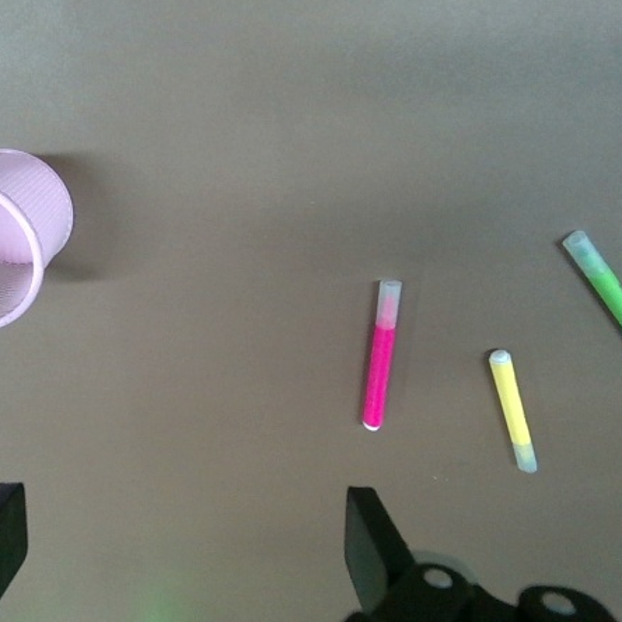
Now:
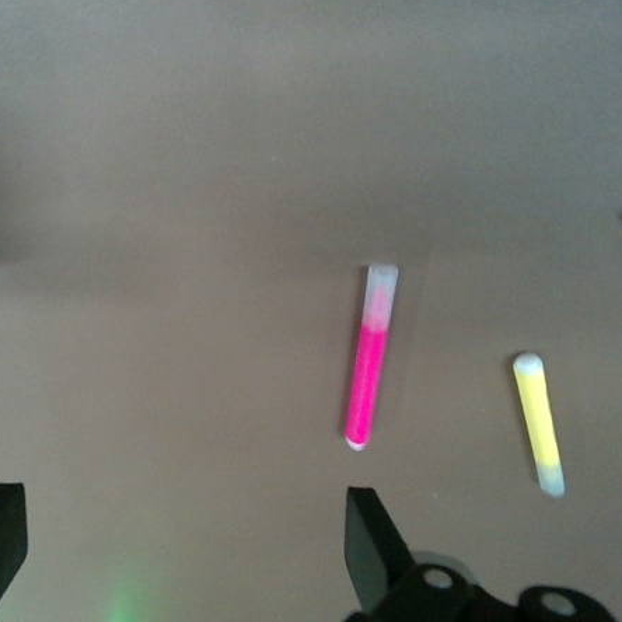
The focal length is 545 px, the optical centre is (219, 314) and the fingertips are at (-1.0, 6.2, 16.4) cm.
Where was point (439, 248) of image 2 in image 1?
[430, 267]
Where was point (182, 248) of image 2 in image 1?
[243, 266]
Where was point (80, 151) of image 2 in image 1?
[177, 196]
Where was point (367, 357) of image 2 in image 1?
[380, 352]
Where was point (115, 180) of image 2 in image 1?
[199, 216]
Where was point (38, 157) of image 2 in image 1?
[147, 201]
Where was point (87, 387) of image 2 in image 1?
[161, 382]
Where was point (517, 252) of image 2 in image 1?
[485, 271]
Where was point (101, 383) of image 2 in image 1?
[172, 378]
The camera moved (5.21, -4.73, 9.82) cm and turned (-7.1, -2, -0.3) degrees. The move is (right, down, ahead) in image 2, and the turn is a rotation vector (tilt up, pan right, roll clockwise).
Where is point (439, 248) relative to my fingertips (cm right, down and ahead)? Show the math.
Match in image 1: (430, 267)
Lens distortion: small
With the camera's turn undone = (430, 267) rotated by (7.1, 2, 0.3) degrees = (457, 198)
Disparity in y = 198 - 248 = -50 px
Pixels from centre = 198 - 314 = -116 px
Depth = (focal length · move down - pixels from centre · move ahead) / disparity = (545 · (-4.73) - (-116) · 9.82) / (-50) = (-2577.85 - (-1139.12)) / (-50) = -1438.73 / (-50) = 28.8 cm
Right of the camera = (x - centre x) · depth / focal length = (439 - 219) · 28.8 / 545 = 11.6 cm
Down from the camera = (y - centre y) · depth / focal length = (248 - 314) · 28.8 / 545 = -3.5 cm
From the fingertips = (right, down, depth) - fingertips = (11.6, -3.5, 28.8) - (-1.0, 6.2, 16.4) = (12.6, -9.7, 12.4) cm
Would the fingertips close on that exact spot? no
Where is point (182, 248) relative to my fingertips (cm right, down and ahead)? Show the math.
Match in image 1: (243, 266)
Lens distortion: small
With the camera's turn undone = (243, 266) rotated by (7.1, 2, 0.3) degrees = (263, 197)
Disparity in x = 263 - 182 = 81 px
Pixels from centre = 263 - 219 = 44 px
Depth = (focal length · move right - pixels from centre · move ahead) / disparity = (545 · 5.21 - 44 · 9.82) / 81 = (2839.45 - 432.08) / 81 = 2407.37 / 81 = 29.7 cm
Right of the camera = (x - centre x) · depth / focal length = (182 - 219) · 29.7 / 545 = -2.0 cm
Down from the camera = (y - centre y) · depth / focal length = (248 - 314) · 29.7 / 545 = -3.6 cm
From the fingertips = (right, down, depth) - fingertips = (-2.0, -3.6, 29.7) - (-1.0, 6.2, 16.4) = (-1.0, -9.8, 13.3) cm
Would the fingertips close on that exact spot? no
